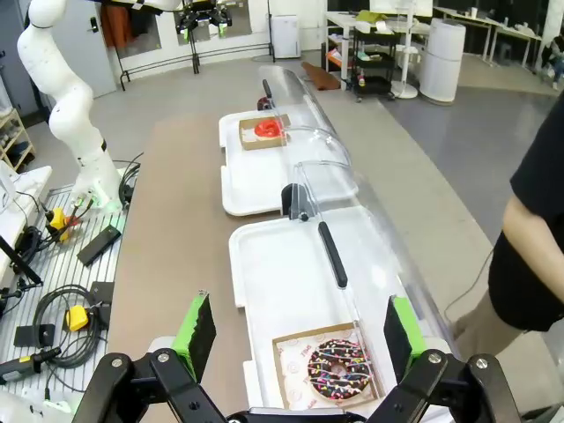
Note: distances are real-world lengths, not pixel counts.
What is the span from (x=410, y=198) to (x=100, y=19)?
13.533 feet

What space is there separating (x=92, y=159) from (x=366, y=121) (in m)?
2.306

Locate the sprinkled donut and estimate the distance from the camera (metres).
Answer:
(339, 368), 0.419 metres

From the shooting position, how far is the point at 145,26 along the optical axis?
3.399 m

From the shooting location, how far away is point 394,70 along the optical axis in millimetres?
3059

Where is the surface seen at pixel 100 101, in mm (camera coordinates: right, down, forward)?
(-2339, -1508, 3468)

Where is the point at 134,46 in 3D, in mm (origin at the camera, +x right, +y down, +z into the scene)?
(-1996, -2329, 3550)

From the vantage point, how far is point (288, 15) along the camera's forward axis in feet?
11.430

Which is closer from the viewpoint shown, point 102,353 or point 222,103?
point 102,353

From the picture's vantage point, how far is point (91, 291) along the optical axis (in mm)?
728

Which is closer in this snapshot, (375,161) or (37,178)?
(37,178)

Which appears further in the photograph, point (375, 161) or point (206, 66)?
point (206, 66)

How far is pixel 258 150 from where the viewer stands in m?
0.859

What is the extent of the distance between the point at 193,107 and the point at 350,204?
2.906 metres

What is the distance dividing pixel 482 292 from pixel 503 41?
504.1cm

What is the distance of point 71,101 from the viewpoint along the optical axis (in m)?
0.725

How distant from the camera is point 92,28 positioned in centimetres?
299.2

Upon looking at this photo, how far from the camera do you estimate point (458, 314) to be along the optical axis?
1.397 meters
